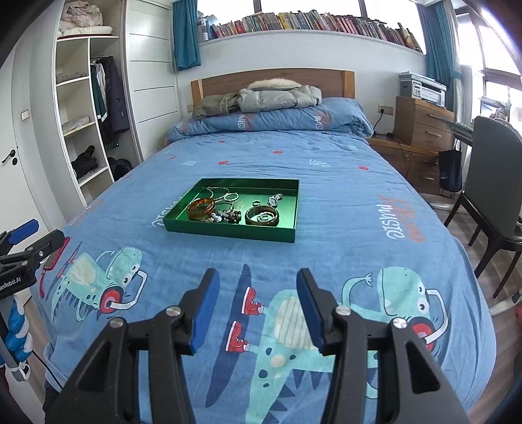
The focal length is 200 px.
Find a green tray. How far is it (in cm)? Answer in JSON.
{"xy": [251, 189], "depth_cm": 57.0}
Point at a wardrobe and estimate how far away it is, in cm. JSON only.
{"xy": [151, 96], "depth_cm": 137.4}
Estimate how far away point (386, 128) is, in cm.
152.9
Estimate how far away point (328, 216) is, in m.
0.444
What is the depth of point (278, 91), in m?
1.240
